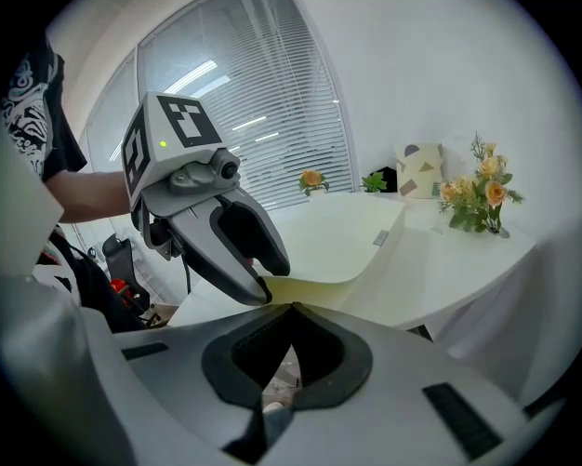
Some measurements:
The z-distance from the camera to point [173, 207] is 0.09 m.
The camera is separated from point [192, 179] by 0.10 m.
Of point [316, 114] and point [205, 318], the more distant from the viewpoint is point [316, 114].
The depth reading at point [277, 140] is 0.58 m.
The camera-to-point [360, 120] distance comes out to 0.47 m.
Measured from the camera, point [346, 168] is 0.61 m away.
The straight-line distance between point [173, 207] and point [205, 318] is 0.19 m.
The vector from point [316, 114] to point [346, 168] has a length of 0.29 m.
